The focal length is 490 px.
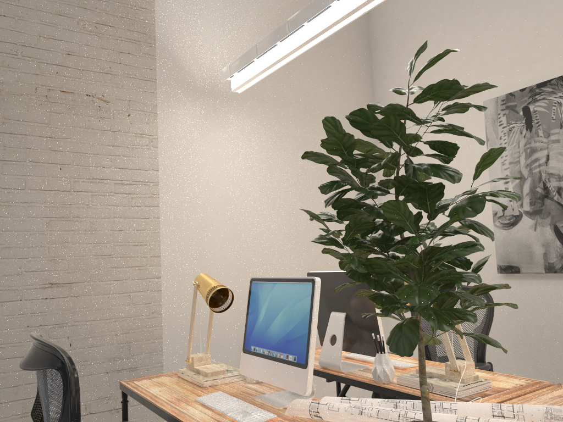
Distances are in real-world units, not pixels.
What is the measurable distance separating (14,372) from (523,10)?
375cm

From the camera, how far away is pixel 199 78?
3.38 m

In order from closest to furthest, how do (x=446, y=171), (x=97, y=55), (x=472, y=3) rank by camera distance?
(x=446, y=171) < (x=97, y=55) < (x=472, y=3)

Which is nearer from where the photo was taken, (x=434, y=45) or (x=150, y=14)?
(x=150, y=14)

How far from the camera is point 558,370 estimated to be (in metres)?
2.97

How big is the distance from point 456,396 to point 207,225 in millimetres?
1969

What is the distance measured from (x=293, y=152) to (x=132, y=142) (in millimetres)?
1250

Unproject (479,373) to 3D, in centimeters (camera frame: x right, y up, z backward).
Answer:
(89, -70, -220)

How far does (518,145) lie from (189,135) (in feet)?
7.09

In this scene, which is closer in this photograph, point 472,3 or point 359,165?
point 359,165

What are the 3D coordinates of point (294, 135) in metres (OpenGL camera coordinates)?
(0.10, 0.64, -3.78)

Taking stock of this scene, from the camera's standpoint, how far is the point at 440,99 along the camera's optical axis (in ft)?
3.68

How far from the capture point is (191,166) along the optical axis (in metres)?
3.28

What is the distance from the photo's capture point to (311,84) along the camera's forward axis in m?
3.93

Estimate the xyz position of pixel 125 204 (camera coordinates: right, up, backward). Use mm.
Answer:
(-964, 85, -3004)

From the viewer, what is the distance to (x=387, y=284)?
1182 millimetres

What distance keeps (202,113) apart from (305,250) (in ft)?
4.19

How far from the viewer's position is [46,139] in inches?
110

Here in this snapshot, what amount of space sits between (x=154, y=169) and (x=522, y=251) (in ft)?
7.92

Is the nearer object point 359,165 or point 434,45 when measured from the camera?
point 359,165

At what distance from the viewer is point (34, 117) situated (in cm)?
277

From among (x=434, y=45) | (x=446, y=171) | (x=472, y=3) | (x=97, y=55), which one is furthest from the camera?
(x=434, y=45)

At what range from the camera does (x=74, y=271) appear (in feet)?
9.20
